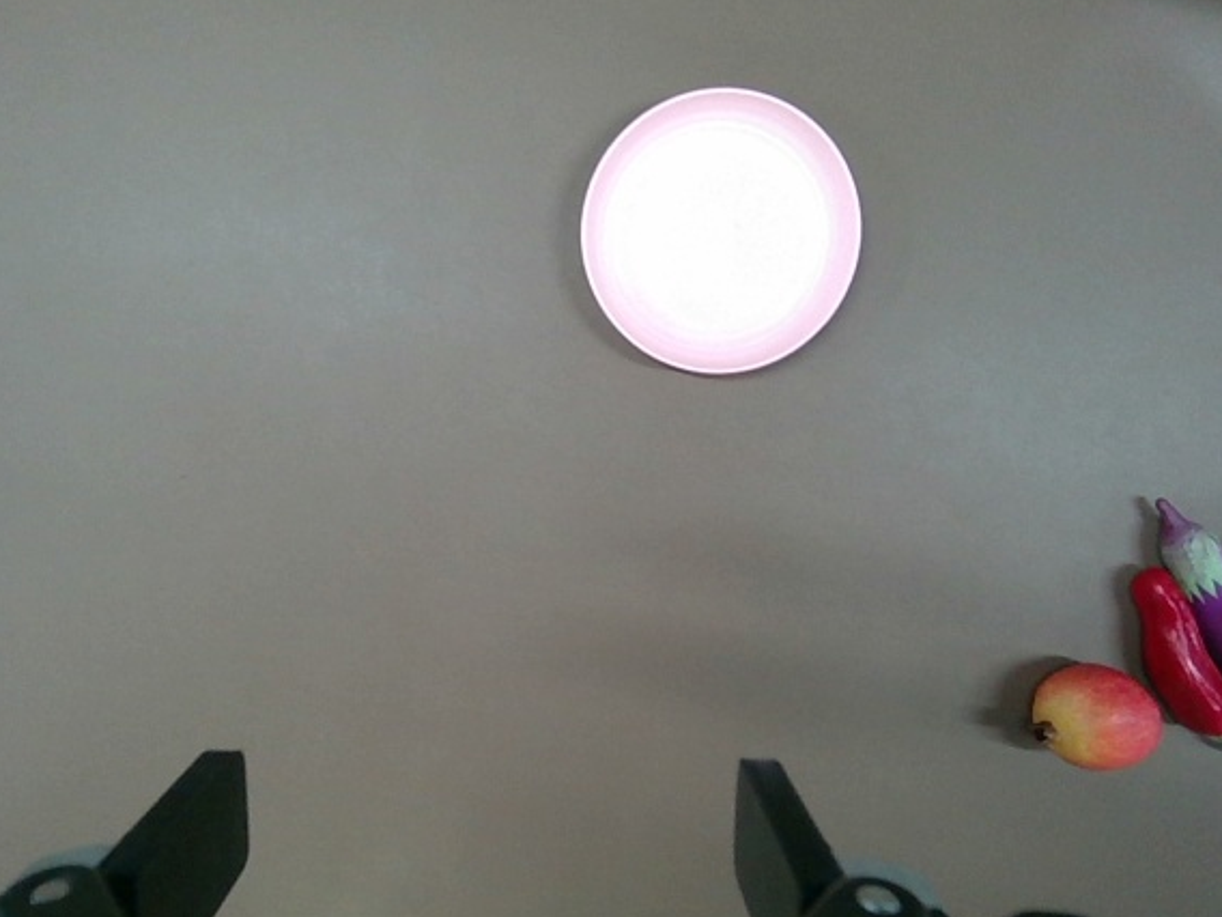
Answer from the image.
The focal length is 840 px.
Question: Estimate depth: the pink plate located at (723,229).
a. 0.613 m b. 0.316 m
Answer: a.

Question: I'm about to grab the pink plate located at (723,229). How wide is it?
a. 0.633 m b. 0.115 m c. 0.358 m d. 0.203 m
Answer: d.

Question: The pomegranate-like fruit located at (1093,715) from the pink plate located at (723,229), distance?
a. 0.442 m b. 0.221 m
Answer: a.

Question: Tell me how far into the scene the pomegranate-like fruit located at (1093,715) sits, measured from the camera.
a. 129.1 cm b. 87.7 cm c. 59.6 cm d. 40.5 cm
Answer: c.

